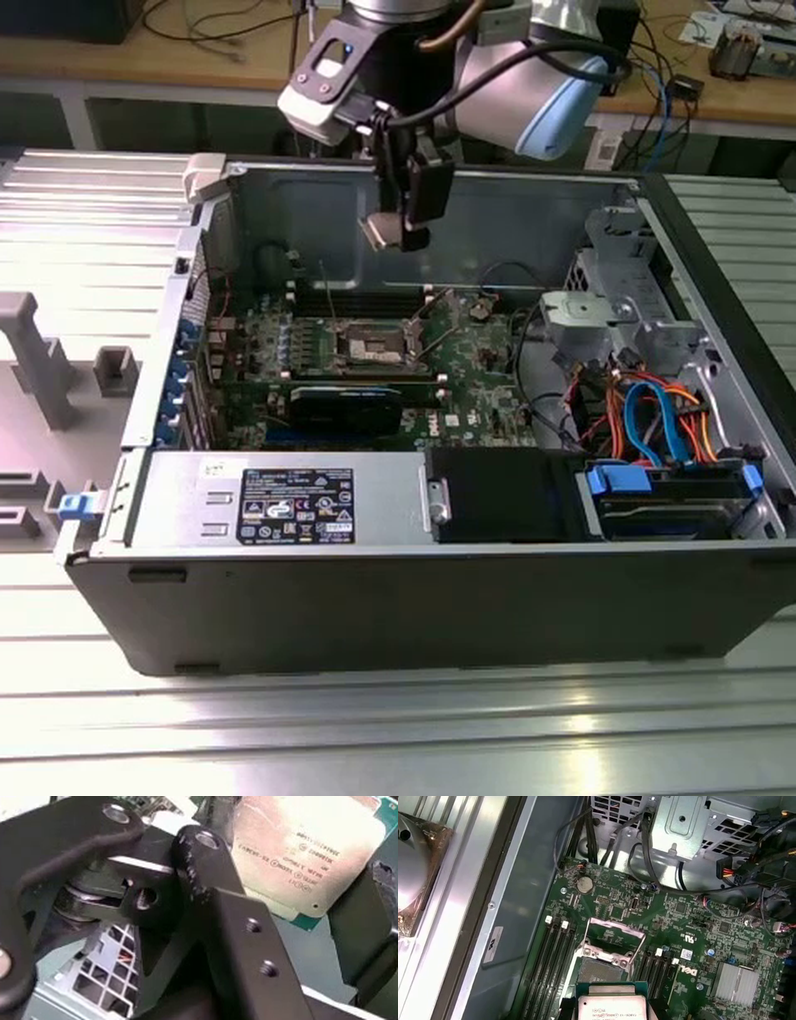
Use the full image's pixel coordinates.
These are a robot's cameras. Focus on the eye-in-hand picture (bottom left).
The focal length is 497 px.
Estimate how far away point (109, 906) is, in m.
0.10
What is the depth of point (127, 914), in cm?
10.6
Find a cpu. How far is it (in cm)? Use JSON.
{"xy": [314, 834], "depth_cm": 14.2}
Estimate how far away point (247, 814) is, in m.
0.14
